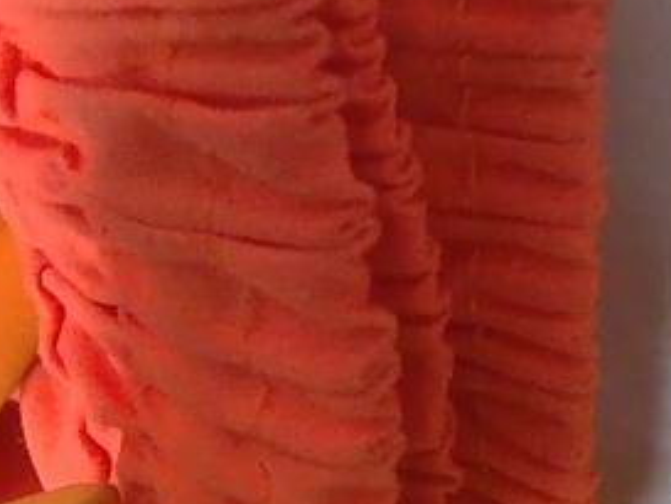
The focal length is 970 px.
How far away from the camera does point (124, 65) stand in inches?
2.78

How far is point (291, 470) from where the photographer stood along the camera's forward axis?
80 mm

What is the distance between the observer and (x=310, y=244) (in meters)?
0.073

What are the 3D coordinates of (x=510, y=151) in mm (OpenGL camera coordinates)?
(15, 8, -79)

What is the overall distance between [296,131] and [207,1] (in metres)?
0.011

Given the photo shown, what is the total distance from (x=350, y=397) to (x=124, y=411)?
22mm

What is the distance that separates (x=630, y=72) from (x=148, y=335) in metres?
0.048

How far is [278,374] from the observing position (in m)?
0.077

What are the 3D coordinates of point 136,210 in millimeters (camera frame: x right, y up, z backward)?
(-15, 3, -75)

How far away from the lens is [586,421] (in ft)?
0.287

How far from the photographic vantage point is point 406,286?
8.0 cm

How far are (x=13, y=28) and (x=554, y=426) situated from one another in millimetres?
57

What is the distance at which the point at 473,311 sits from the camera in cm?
8.6

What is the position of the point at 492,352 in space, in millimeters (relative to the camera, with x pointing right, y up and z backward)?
(14, -9, -87)

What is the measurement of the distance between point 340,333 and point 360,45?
2.2cm

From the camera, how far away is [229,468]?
0.082 m

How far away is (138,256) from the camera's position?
0.253 feet
